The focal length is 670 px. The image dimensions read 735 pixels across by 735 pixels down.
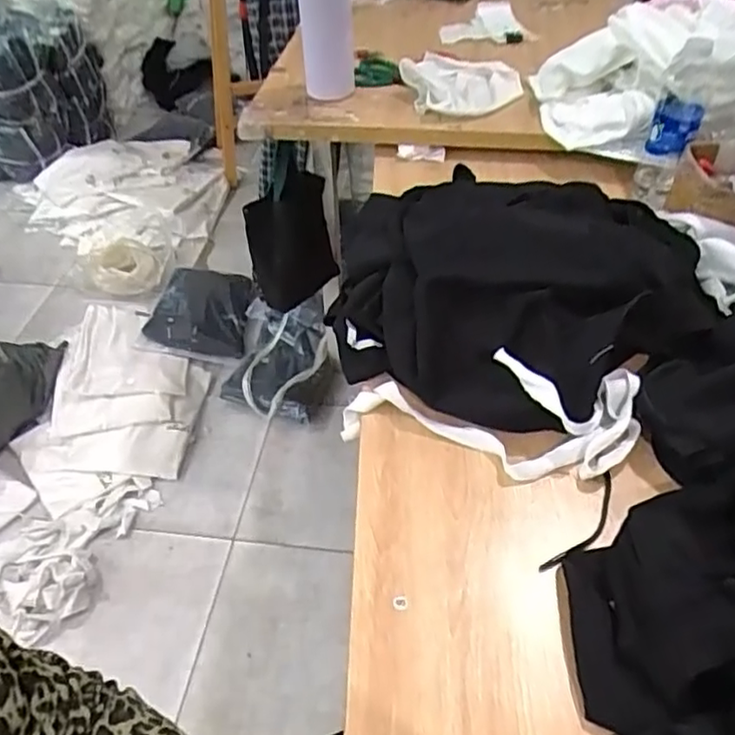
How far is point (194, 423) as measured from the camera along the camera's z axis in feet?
5.253

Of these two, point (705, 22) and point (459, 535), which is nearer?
point (459, 535)

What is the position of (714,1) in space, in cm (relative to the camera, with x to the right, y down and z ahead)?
(49.7, -52.4, 95.6)

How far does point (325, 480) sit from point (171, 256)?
1.021 meters

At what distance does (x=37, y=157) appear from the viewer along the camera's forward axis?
2198 millimetres

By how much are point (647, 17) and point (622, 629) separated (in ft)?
3.017

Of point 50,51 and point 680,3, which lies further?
point 50,51

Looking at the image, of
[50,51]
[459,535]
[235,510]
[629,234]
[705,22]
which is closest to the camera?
[459,535]

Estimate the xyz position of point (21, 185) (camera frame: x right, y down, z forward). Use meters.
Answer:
(-1.147, -0.603, 2.212)

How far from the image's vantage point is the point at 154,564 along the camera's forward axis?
1.369m

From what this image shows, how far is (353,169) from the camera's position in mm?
2162

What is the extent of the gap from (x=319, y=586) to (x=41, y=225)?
149.8 cm

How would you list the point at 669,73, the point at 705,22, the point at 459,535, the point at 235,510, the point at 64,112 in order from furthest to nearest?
the point at 64,112, the point at 235,510, the point at 705,22, the point at 669,73, the point at 459,535

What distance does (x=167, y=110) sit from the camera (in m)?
2.626

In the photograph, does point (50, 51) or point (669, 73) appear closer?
point (669, 73)

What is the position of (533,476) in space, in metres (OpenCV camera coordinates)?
(0.153, 0.101, 0.616)

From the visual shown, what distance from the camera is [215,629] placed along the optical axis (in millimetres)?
1251

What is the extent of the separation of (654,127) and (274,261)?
0.782m

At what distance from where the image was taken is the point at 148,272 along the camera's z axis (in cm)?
193.9

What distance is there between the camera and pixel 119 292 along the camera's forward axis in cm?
185.8

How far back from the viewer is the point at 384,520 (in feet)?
1.897

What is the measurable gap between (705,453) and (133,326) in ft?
4.789

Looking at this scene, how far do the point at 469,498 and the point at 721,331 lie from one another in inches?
12.18
